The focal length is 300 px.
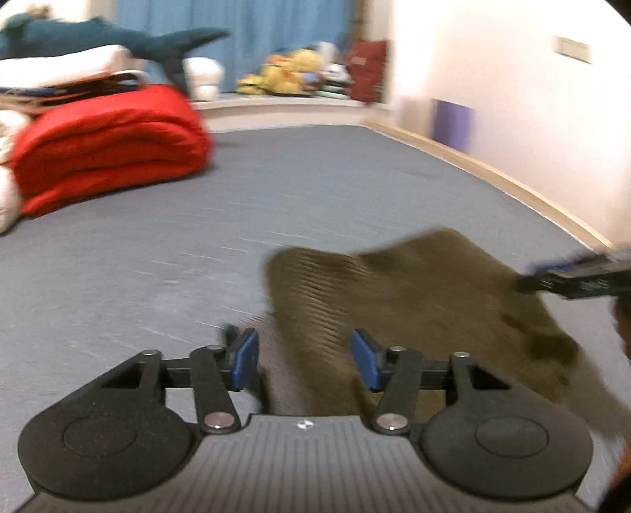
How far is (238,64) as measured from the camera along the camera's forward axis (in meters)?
1.489

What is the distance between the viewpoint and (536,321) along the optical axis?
0.791ft

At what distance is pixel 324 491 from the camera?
0.039 metres

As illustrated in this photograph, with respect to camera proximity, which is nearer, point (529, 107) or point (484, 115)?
point (529, 107)

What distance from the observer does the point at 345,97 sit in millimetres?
1333

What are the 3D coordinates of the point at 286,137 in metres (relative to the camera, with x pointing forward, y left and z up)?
(1.103, 0.088, 0.513)

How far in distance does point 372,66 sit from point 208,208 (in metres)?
1.209

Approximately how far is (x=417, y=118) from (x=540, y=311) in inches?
58.29

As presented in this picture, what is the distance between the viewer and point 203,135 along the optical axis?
26.69 inches

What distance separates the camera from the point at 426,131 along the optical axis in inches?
53.74

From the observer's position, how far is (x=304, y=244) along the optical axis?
1.549 feet

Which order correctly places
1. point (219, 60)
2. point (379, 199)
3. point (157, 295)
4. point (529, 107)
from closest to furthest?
point (157, 295) → point (379, 199) → point (529, 107) → point (219, 60)

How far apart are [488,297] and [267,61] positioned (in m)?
1.770

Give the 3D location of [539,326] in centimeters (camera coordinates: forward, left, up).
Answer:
(23.6, -24.9, -6.7)

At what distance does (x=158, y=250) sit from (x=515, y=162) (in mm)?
1365

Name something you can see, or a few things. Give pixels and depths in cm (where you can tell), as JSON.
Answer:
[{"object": "brown corduroy pants", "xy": [414, 299], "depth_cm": 29.3}, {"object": "folded red blanket", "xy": [110, 145], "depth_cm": 55.1}, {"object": "purple box", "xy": [453, 122], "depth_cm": 112.0}, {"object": "blue shark plush", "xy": [118, 38]}, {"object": "grey mattress", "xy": [275, 205], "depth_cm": 58.3}]

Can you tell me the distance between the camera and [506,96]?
0.917m

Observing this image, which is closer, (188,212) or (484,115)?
(188,212)
